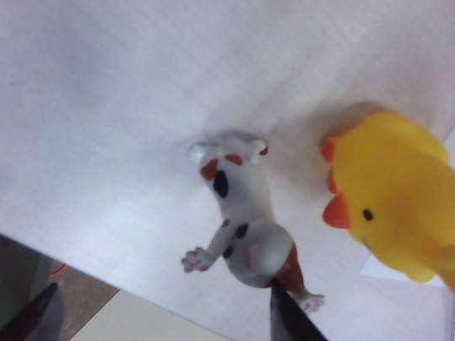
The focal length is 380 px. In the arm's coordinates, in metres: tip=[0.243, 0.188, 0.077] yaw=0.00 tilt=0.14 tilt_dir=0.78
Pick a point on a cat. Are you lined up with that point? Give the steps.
Cat: at (245, 223)
Where the gripper would land: (171, 181)
Gap right in the image ≈ 0.021 m
Gap up in the image ≈ 0.008 m (measured in the arm's xy plane; from this camera angle, the point appears below the landing spot)
Image right, in the arm's axes = (cos(yaw), sin(yaw)) = (cos(0.00), sin(0.00)) = (1.000, 0.000)
Image up, in the arm's axes = (-sin(yaw), cos(yaw)) = (0.000, 1.000)
Move = gap right × image right + gap up × image up = 0.021 × (1.000, 0.000) + 0.008 × (0.000, 1.000) = (0.021, 0.008) m
Target = tip + move = (0.243, 0.188) + (0.021, 0.008) = (0.264, 0.196) m
Distance to move = √(0.021² + 0.008²) = 0.022 m
Lined up (within 0.02 m)? 0.022 ≥ 0.02, so no
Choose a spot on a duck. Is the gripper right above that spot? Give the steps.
Duck: at (403, 197)
Where the gripper would land: (171, 181)
Gap right in the image ≈ 0.065 m
Gap up in the image ≈ 0.014 m (measured in the arm's xy plane; from this camera angle, the point appears below the landing spot)
Image right, in the arm's axes = (cos(yaw), sin(yaw)) = (cos(0.00), sin(0.00)) = (1.000, 0.000)
Image up, in the arm's axes = (-sin(yaw), cos(yaw)) = (0.000, 1.000)
Move = gap right × image right + gap up × image up = 0.065 × (1.000, 0.000) + 0.014 × (0.000, 1.000) = (0.065, 0.014) m
Target = tip + move = (0.243, 0.188) + (0.065, 0.014) = (0.308, 0.202) m
Distance to move = √(0.065² + 0.014²) = 0.066 m
Lined up (within 0.02 m)? 0.066 ≥ 0.02, so no
